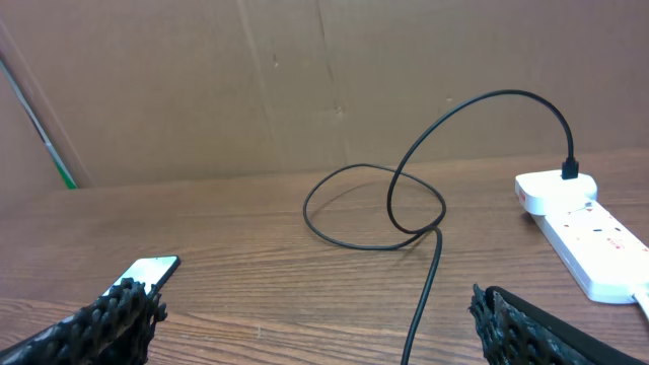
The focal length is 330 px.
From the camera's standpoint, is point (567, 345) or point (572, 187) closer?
point (567, 345)

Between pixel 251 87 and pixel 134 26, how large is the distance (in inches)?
11.09

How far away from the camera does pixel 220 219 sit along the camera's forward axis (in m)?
0.564

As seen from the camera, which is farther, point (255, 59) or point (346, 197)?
point (255, 59)

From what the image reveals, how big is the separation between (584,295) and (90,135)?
104.1 centimetres

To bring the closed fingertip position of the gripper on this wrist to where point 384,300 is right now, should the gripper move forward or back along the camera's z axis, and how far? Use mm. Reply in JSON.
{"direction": "forward", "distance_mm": 235}

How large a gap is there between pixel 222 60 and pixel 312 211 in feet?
1.150

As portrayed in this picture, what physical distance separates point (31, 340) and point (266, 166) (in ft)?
2.166

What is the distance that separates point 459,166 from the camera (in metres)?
0.558

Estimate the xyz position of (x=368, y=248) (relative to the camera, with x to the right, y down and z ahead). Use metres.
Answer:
(0.058, 0.085, 0.408)

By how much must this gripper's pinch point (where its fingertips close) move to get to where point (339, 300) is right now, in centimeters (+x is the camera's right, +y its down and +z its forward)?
(1.8, 9.0, 24.7)

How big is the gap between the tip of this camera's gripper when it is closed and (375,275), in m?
0.286

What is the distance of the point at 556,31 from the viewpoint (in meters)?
0.467

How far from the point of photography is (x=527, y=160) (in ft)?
1.741

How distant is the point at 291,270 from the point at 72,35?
749 mm

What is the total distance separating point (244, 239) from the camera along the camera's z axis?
48.9 cm

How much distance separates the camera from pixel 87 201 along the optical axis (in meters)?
0.802

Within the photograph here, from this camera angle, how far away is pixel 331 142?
25.32 inches

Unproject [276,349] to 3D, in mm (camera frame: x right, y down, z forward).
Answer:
(-42, 157, 305)

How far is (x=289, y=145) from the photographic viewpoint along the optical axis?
0.674 meters

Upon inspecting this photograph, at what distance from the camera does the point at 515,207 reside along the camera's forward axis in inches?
16.71

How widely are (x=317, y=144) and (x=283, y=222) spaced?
0.667 ft

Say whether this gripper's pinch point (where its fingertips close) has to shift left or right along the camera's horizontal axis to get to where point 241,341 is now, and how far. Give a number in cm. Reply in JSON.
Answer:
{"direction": "left", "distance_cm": 7.8}

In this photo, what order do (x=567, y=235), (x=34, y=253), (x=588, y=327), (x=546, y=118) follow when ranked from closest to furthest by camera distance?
(x=588, y=327) → (x=567, y=235) → (x=546, y=118) → (x=34, y=253)

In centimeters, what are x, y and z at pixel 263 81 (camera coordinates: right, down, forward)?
(-11.1, -18.9, 62.7)

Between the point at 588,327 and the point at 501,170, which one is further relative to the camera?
the point at 501,170

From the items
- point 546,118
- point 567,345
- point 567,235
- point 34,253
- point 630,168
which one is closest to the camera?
point 567,345
